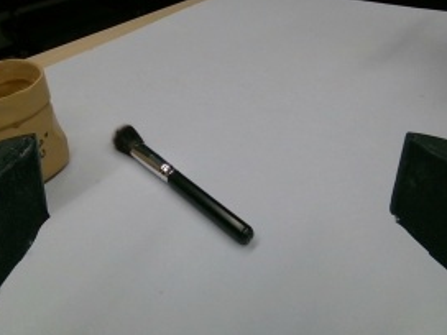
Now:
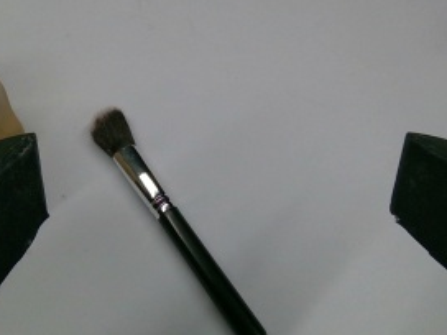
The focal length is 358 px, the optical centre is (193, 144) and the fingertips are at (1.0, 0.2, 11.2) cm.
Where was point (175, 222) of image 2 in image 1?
[180, 180]
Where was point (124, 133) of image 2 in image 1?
[136, 137]
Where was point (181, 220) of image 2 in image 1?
[184, 178]
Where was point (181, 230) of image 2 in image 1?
[185, 183]
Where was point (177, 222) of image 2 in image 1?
[181, 179]
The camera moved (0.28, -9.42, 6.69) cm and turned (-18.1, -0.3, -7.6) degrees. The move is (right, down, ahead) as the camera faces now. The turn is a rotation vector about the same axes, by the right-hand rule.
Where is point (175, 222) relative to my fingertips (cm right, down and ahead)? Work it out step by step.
Match in image 1: (180, 180)
Lens distortion: small
Without the rotation = (180, 180) rotated by (18.1, 0.3, 7.6) degrees = (185, 64)
Disparity in y = 64 - 222 = -158 px
Pixels from centre = 64 - 144 = -80 px
Depth = (focal length × move down - pixels from centre × move ahead) / disparity = (358 × (-9.42) - (-80) × 6.69) / (-158) = (-3372.36 - (-535.2)) / (-158) = -2837.16 / (-158) = 18.0 cm
Right of the camera = (x - centre x) × depth / focal length = (175 - 193) × 18.0 / 358 = -0.9 cm
Down from the camera = (y - centre y) × depth / focal length = (222 - 144) × 18.0 / 358 = 3.9 cm
From the fingertips = (right, down, depth) - fingertips = (-0.9, 3.9, 18.0) - (1.0, 0.2, 11.2) = (-1.9, 3.7, 6.8) cm
Is that point where the fingertips would close? no
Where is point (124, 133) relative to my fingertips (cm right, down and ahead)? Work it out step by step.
Match in image 1: (136, 137)
Lens distortion: small
Without the rotation = (136, 137) rotated by (18.1, 0.3, 7.6) degrees = (144, 11)
Disparity in y = 11 - 133 = -122 px
Pixels from centre = 11 - 144 = -133 px
Depth = (focal length × move down - pixels from centre × move ahead) / disparity = (358 × (-9.42) - (-133) × 6.69) / (-122) = (-3372.36 - (-889.77)) / (-122) = -2482.59 / (-122) = 20.3 cm
Right of the camera = (x - centre x) × depth / focal length = (124 - 193) × 20.3 / 358 = -3.9 cm
Down from the camera = (y - centre y) × depth / focal length = (133 - 144) × 20.3 / 358 = -0.6 cm
From the fingertips = (right, down, depth) - fingertips = (-3.9, -0.6, 20.3) - (1.0, 0.2, 11.2) = (-4.9, -0.8, 9.1) cm
Is that point where the fingertips would close? no
